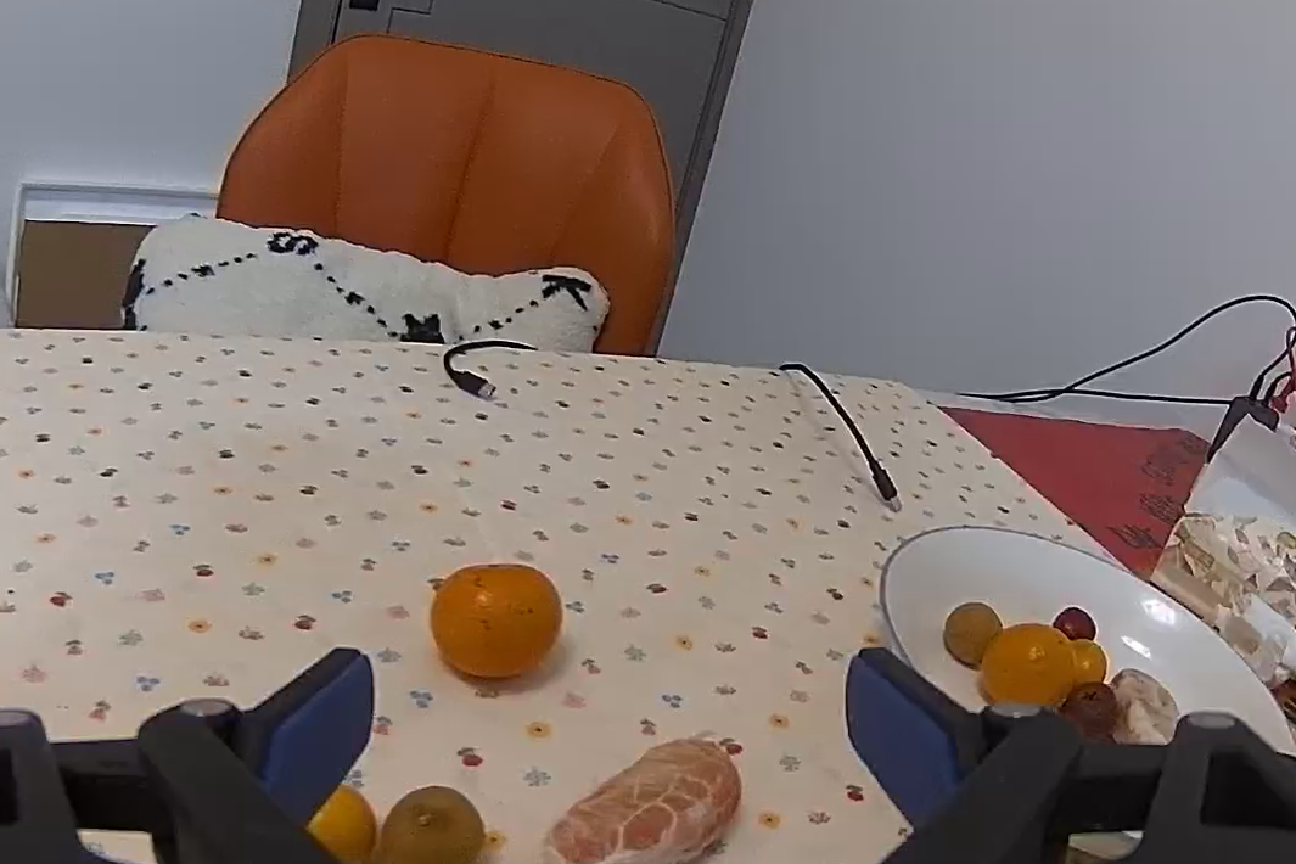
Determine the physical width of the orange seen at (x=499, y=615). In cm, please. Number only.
4.3
